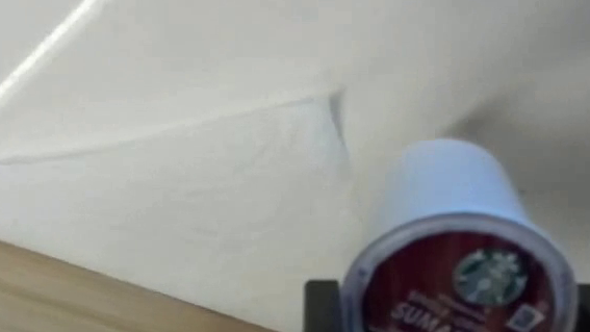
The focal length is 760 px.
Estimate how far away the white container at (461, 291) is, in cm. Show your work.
Actual size ≈ 4.4 cm
Edges: (371, 241), (573, 329)
Apparent size = √((573 - 371)² + (329 - 241)²) = 220 px
Distance from the camera = focal length · actual size / apparent size = 760 · 4.4 / 220 = 15.2 cm
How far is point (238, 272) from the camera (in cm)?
26.3
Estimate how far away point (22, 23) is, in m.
0.21
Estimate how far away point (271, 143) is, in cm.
23.1
